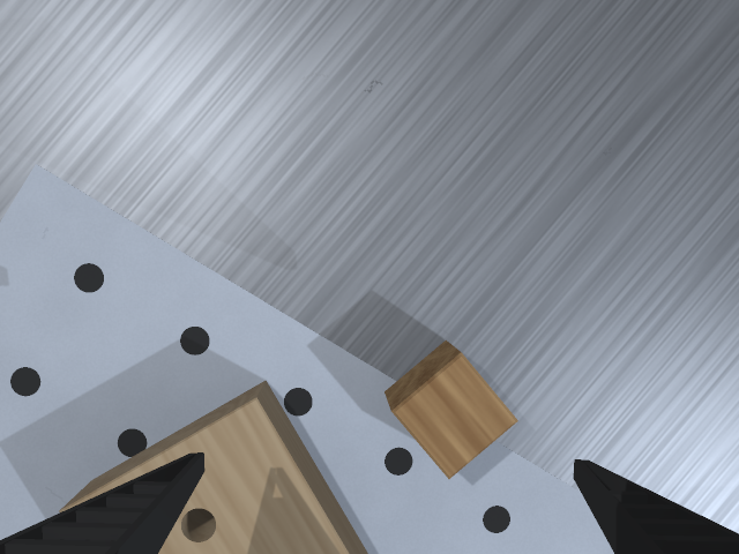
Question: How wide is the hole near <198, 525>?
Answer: 1.0 cm

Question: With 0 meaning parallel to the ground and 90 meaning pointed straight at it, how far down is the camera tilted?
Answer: 86 degrees

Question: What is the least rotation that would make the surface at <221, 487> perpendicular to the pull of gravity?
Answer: 0 degrees

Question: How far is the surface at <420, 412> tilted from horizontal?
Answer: 0 degrees

